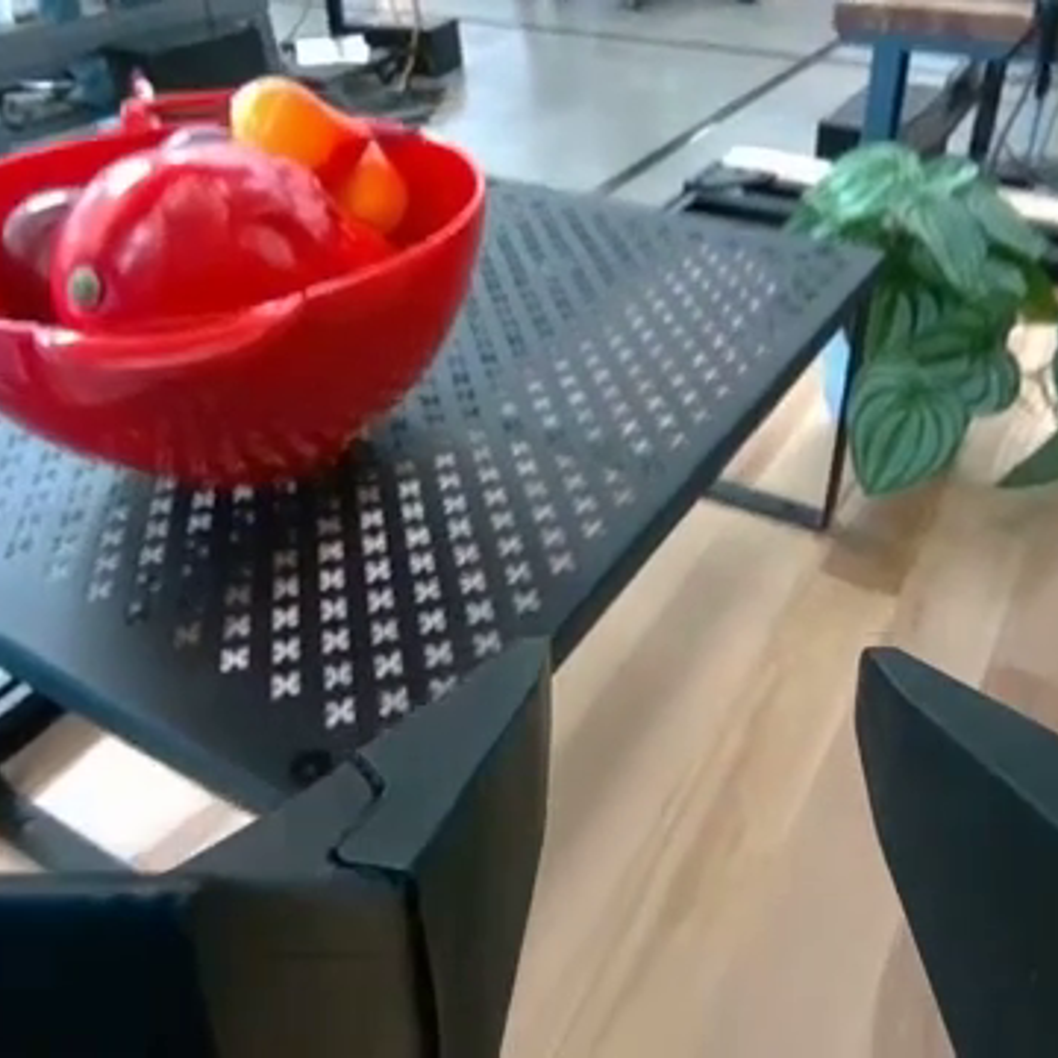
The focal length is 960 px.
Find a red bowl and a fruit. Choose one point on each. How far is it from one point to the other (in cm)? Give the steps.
Red bowl: at (218, 401), depth ≈ 20.7 cm
Fruit: at (207, 230), depth ≈ 20.3 cm
Difference in the image plane ≈ 3.6 cm
Depth difference = 20.7 − 20.3 = 0.4 cm
Distance = √(difference in the image plane² + depth difference²) = √(3.6² + 0.4²) = 3.6 cm
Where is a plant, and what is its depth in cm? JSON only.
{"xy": [962, 283], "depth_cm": 42.9}
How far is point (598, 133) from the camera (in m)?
3.958
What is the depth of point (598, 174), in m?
3.538
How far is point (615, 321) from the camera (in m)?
0.349
